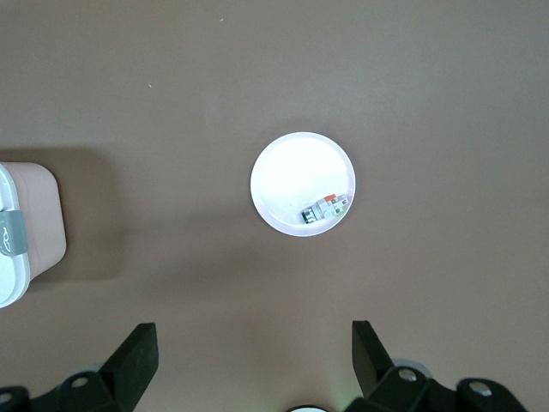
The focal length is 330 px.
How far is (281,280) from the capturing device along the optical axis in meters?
0.637

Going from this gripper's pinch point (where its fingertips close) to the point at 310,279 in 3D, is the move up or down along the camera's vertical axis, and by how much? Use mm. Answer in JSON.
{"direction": "down", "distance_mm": 78}

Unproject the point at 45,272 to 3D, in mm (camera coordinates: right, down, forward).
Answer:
(-457, 129, 651)

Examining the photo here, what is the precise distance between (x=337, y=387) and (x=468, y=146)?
530mm

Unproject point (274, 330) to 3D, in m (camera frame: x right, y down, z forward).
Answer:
(-0.003, 0.244, 0.656)

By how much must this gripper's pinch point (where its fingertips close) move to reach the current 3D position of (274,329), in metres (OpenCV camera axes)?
(0.008, 0.181, 0.491)

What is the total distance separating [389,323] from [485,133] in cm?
39.0

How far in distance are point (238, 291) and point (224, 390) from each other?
0.223 m

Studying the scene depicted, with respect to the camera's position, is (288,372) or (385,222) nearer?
(385,222)

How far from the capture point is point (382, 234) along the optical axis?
0.615 m

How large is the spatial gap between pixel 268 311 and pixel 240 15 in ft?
1.761

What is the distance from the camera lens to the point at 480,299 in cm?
63.1

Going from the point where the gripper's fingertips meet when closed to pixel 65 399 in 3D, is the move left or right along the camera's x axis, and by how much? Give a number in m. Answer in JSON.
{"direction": "left", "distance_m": 0.051}

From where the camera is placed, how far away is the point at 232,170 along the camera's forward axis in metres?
0.604

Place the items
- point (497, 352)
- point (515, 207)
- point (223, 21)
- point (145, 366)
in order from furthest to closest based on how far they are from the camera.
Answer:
point (497, 352) > point (515, 207) > point (223, 21) > point (145, 366)

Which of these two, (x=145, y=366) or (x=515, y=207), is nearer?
(x=145, y=366)

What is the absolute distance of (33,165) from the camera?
0.579 m

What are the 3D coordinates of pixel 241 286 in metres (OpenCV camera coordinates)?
(-0.068, 0.152, 0.642)

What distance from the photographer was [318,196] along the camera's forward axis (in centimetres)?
60.1

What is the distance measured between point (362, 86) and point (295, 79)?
0.116 m

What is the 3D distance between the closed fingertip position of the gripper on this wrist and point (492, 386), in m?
0.101

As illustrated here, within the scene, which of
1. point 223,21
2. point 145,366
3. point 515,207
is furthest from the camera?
point 515,207

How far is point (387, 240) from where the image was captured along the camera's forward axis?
61.6cm

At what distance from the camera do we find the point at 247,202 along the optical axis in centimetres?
61.3

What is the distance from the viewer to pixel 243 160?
60.0cm

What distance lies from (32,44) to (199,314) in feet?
1.885

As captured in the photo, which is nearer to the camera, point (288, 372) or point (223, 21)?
point (223, 21)
